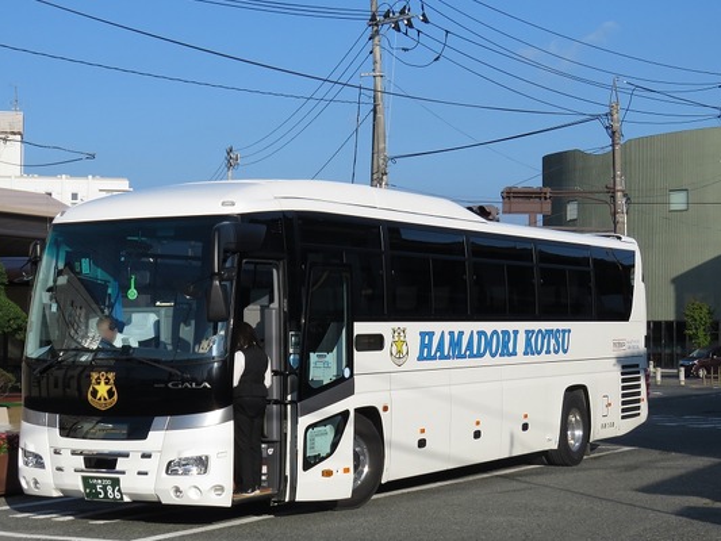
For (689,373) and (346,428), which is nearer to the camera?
(346,428)

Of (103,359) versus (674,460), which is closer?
(103,359)

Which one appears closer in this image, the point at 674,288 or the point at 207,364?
the point at 207,364

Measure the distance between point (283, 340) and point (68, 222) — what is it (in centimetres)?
264

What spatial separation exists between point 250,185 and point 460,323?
4.05 metres

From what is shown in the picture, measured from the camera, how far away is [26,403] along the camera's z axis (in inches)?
487

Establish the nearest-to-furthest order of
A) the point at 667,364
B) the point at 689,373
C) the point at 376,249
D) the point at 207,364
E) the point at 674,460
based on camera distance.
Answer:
the point at 207,364 → the point at 376,249 → the point at 674,460 → the point at 689,373 → the point at 667,364

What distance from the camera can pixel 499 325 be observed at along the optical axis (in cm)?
1643

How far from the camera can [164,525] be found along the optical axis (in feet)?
40.9

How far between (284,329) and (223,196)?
4.93ft

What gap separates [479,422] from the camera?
15.9m

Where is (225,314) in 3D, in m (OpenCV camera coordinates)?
(-1.26, 0.41, 11.23)

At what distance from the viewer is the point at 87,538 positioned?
37.6 feet

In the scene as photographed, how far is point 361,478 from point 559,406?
17.6 ft

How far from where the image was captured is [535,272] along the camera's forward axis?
17492 mm

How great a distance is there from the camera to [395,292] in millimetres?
14204

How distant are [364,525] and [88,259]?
3960mm

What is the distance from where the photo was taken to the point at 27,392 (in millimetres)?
12342

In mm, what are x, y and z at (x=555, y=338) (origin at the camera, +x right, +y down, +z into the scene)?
(2905, 1019, 17946)

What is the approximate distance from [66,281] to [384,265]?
372 cm

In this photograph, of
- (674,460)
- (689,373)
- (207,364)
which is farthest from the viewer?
(689,373)

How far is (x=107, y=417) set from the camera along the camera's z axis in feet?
38.6

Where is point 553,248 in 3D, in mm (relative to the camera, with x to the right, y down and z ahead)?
(2925, -337, 18196)
